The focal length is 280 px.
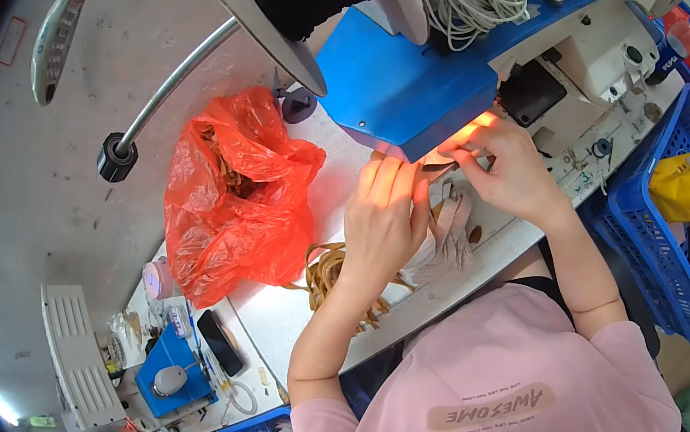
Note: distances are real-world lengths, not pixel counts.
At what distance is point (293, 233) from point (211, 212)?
0.16m

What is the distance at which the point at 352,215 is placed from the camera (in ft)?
0.86

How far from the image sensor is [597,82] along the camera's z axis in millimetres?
184

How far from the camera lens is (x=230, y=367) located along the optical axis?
55.7cm

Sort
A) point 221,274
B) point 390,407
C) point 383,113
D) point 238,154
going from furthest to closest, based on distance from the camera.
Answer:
point 221,274
point 238,154
point 390,407
point 383,113

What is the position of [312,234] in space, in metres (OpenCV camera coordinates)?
(-0.056, 0.031, 0.489)

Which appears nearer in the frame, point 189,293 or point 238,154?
point 238,154

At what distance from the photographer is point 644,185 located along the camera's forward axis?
10.95 inches

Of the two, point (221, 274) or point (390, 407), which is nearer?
point (390, 407)

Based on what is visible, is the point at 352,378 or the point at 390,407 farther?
the point at 352,378

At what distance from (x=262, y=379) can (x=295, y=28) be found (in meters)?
0.65

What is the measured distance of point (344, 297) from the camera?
0.28 meters

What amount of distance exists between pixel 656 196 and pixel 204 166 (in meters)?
0.85

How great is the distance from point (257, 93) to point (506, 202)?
46.0 cm

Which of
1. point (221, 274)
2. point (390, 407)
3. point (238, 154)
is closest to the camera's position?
point (390, 407)

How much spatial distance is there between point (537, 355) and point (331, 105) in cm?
31.2

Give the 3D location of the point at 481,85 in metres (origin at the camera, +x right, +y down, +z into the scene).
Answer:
(0.085, -0.085, 0.153)

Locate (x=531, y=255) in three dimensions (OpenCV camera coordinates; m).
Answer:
(0.359, 0.076, 0.459)

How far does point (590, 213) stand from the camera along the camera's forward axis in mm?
527

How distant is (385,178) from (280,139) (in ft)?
0.86

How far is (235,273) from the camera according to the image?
20.13 inches

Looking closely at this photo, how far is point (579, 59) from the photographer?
0.608 ft

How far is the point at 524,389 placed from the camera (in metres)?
0.19
